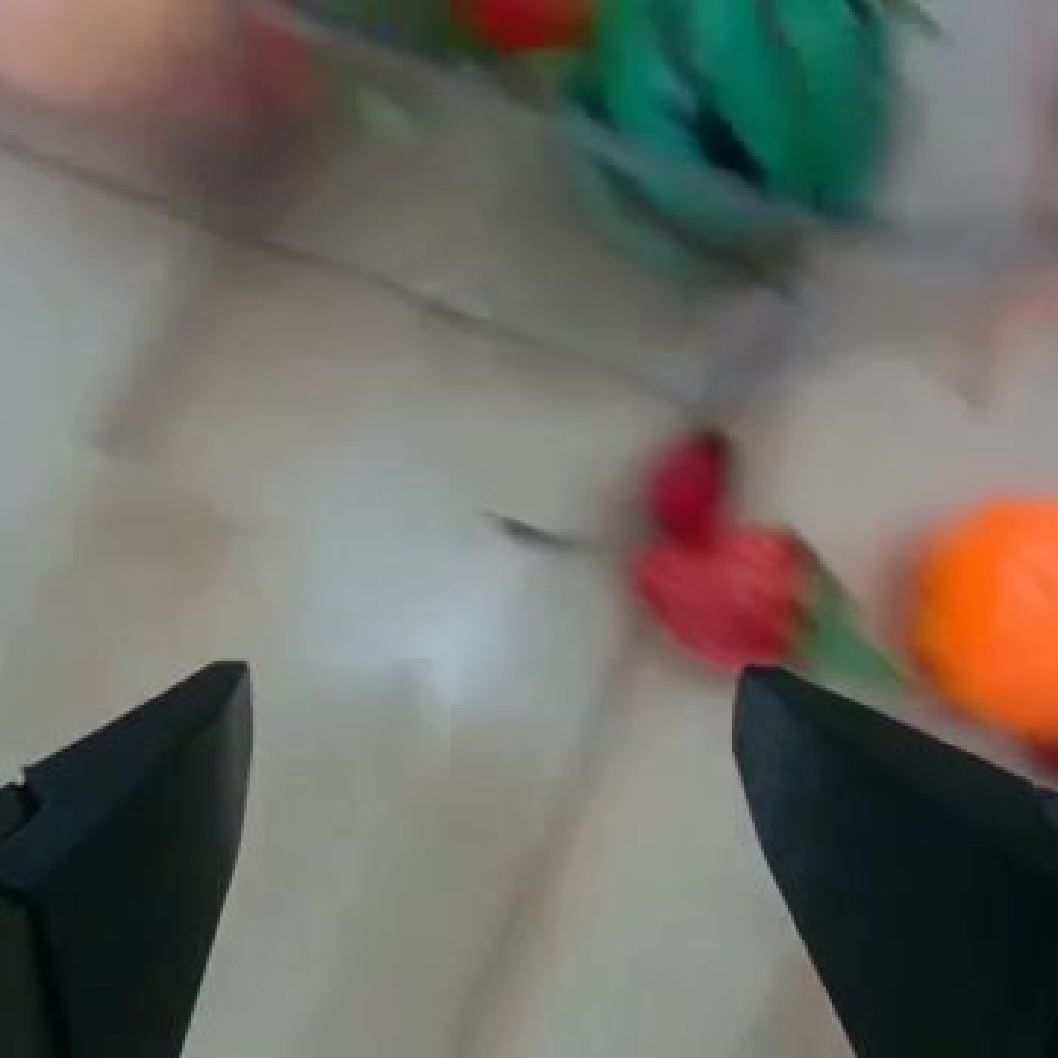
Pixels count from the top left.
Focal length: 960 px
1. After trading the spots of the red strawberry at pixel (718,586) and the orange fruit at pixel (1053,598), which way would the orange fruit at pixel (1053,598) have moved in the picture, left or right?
left
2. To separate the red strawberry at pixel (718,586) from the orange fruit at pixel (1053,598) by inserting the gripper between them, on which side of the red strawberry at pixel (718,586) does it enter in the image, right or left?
right
